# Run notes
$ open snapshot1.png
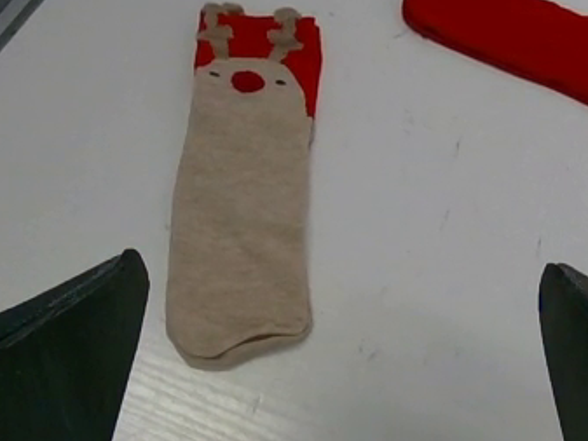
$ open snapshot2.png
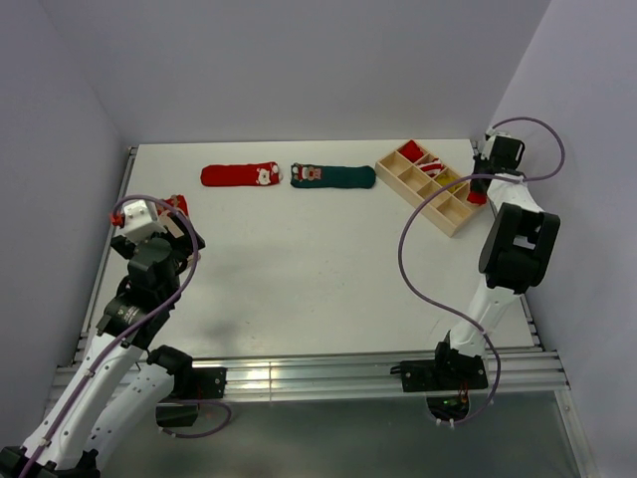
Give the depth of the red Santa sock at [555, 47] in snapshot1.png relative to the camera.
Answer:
0.517 meters
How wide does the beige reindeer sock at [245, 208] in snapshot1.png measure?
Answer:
0.080 meters
